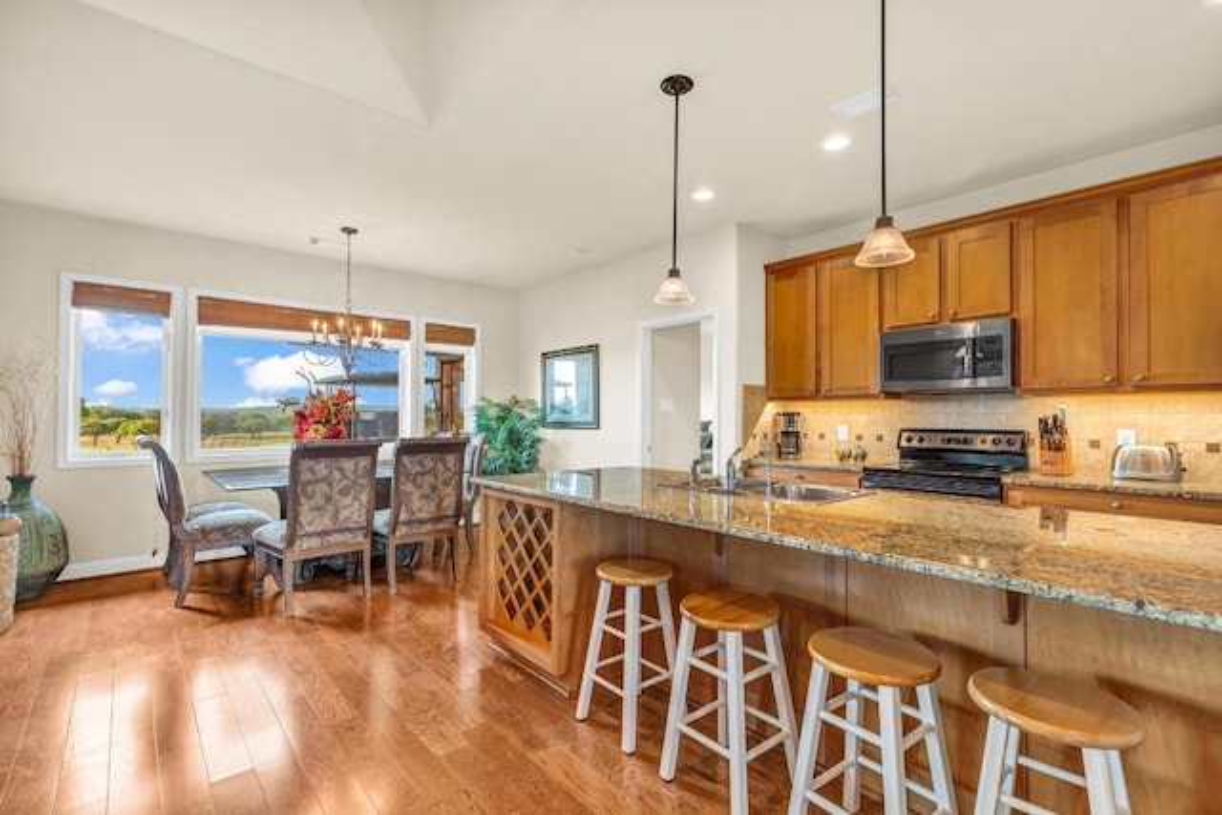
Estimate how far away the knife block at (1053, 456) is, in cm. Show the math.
Opposite edges: (1066, 436), (1066, 476)
True size ~ 22.2 cm
Size in the image = 476 - 436 = 40 px
Focal length ~ 580 px
Depth = focal length * true size / size in the image = 580 * 22.2 / 40 = 321.9 cm
